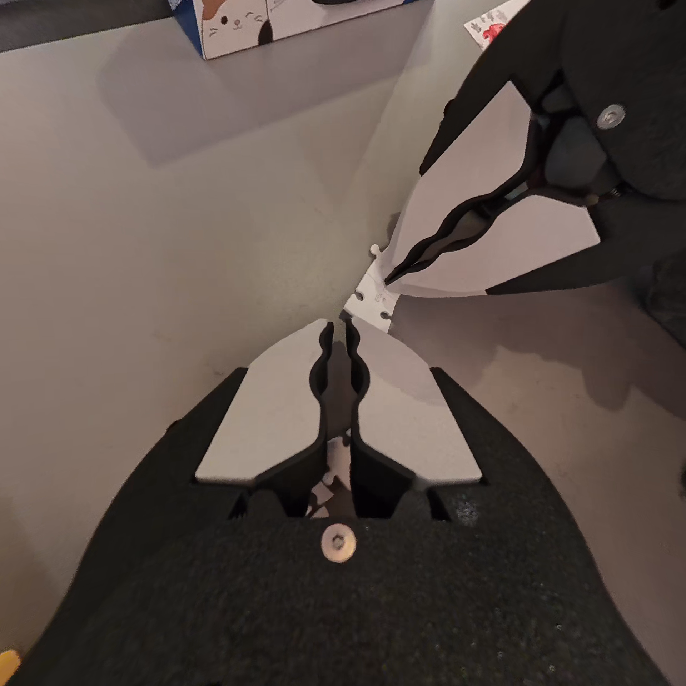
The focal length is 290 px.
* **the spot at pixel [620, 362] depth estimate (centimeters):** 20.9
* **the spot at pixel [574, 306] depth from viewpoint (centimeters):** 20.6
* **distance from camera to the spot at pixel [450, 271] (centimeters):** 13.1
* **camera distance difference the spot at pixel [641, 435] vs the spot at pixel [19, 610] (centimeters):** 9.1
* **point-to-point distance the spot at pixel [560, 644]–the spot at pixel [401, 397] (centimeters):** 5.3
